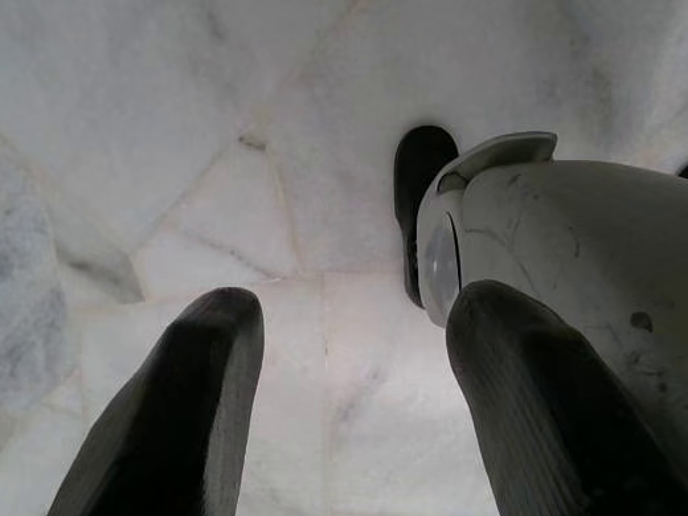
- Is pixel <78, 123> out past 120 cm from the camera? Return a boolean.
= False
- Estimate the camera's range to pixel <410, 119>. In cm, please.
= 62.3
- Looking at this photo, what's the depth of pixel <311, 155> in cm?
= 61.4
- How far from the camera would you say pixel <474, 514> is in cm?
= 69.6
